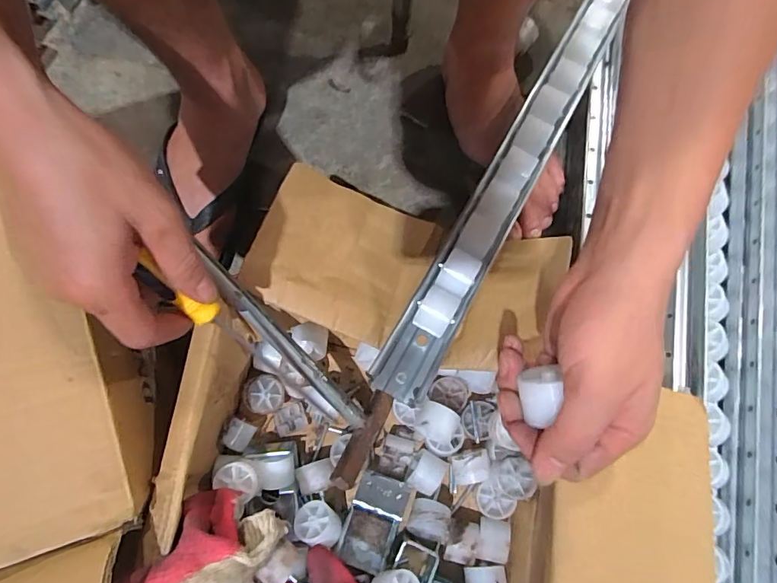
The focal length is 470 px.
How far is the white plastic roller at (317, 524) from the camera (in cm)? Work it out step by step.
Edge pixels: (292, 524), (342, 524)
True size ~ 4.3 cm
Size in the image = 342 - 292 = 50 px
Distance = focal length * true size / size in the image = 470 * 4.3 / 50 = 40.4 cm
